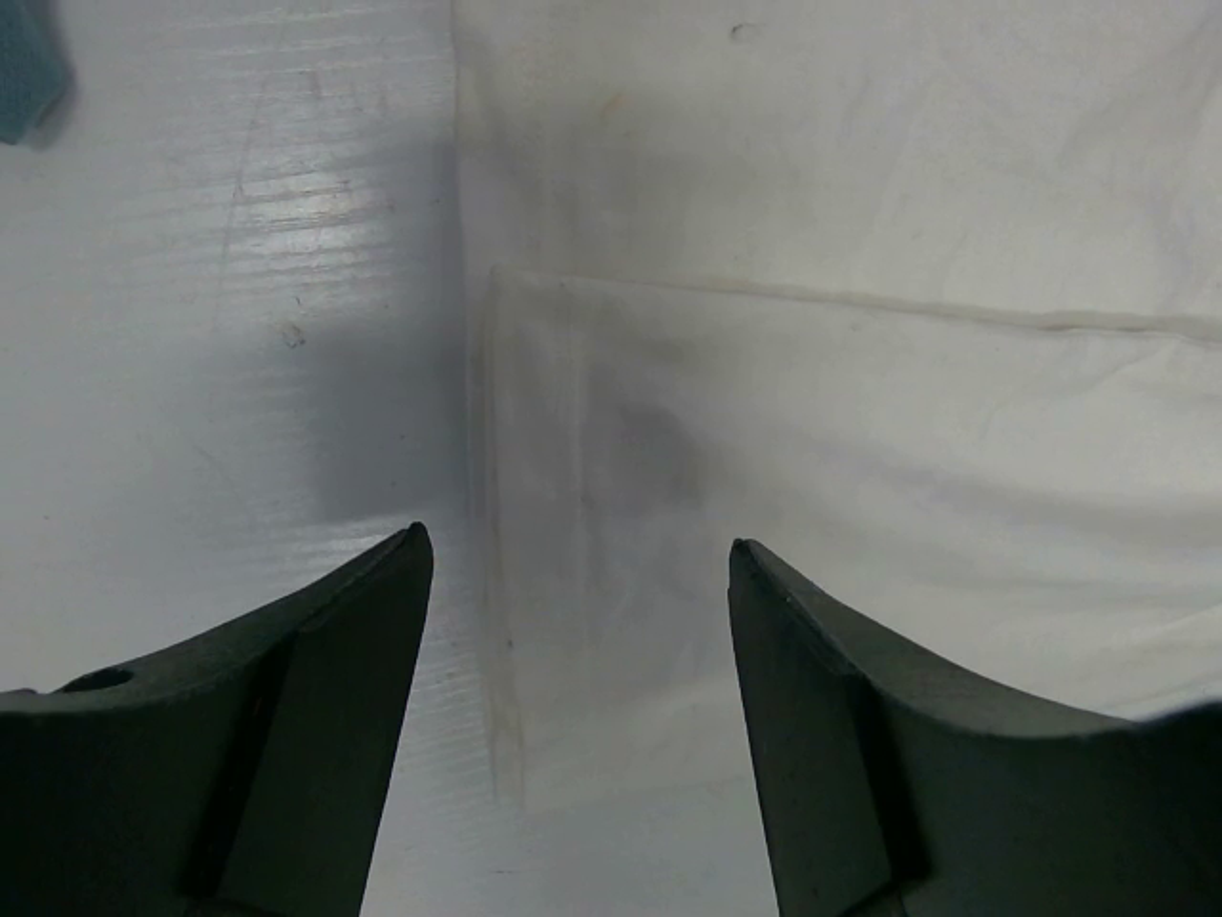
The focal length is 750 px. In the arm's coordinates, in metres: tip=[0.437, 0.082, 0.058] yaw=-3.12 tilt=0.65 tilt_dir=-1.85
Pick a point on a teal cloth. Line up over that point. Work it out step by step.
Teal cloth: at (31, 67)
Where the gripper would land: (549, 488)
Error right in the picture ≈ -0.097 m
Error up in the picture ≈ 0.090 m
Picture right, in the arm's axes = (cos(yaw), sin(yaw)) = (cos(-3.12), sin(-3.12)) = (-1.000, -0.022)
Picture up, in the arm's axes = (-sin(yaw), cos(yaw)) = (0.022, -1.000)
Move = error right * picture right + error up * picture up = -0.097 * (-1.000, -0.022) + 0.090 * (0.022, -1.000) = (0.099, -0.088) m
New position = tip + move = (0.437, 0.082) + (0.099, -0.088) = (0.536, -0.006) m
Length of the move = sqrt(0.099^2 + (-0.088)^2) = 0.132 m
Already lined up (within 0.02 m)? 0.132 >= 0.02, so no
